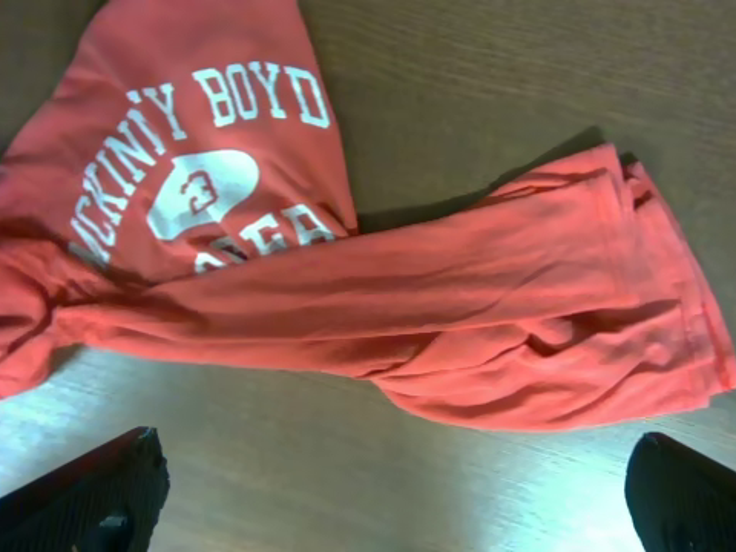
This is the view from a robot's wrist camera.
Could you figure out which of pixel (686, 396) and pixel (131, 359) is farther away?
My answer is pixel (131, 359).
What's the distance from my viewpoint to pixel (298, 469)? Round it.
About 41 centimetres from the camera.
What's the distance from my viewpoint to pixel (88, 65)? Round it.
38 centimetres or so.
What's the distance to pixel (394, 270) from the camera position? Round it.
Maybe 36 centimetres.
